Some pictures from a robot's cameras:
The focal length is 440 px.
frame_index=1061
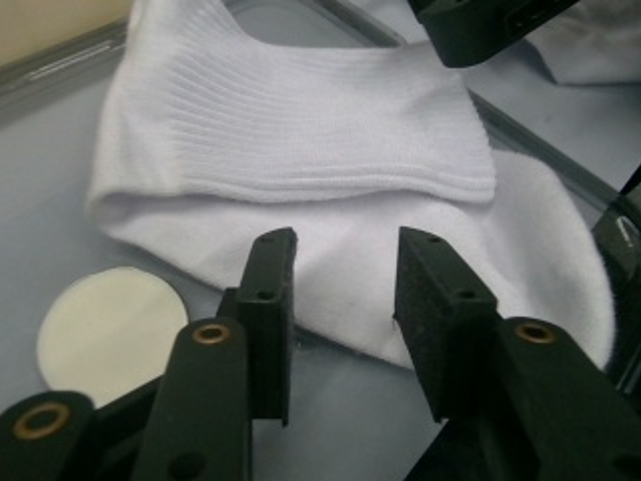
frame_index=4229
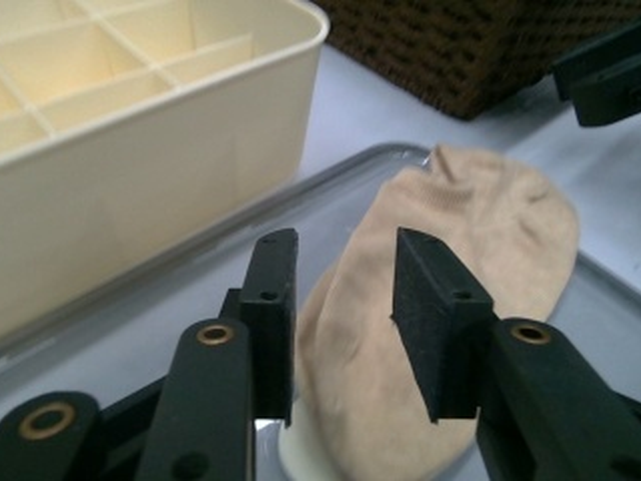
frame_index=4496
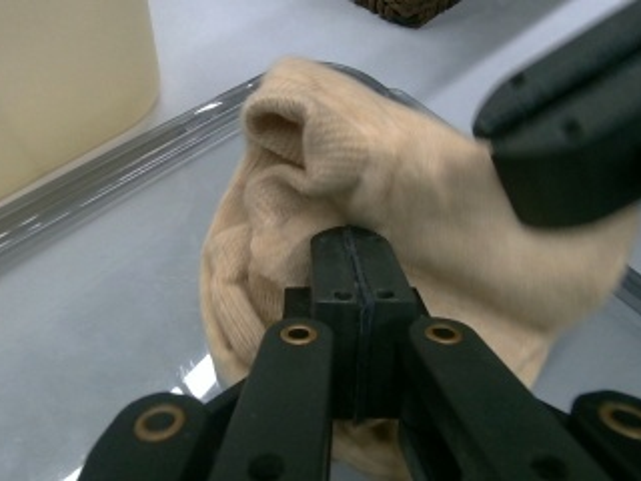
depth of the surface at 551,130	6.4 centimeters
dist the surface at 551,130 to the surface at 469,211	2.1 centimeters
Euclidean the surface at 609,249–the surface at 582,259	0.6 centimeters
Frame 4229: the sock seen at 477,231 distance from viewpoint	20.0 centimeters
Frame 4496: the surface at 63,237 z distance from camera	12.5 centimeters
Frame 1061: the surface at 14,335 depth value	10.7 centimeters
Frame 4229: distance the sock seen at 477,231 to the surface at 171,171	13.5 centimeters
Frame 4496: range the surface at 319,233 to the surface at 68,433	7.8 centimeters
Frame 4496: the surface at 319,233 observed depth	8.4 centimeters
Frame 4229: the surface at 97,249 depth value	16.1 centimeters
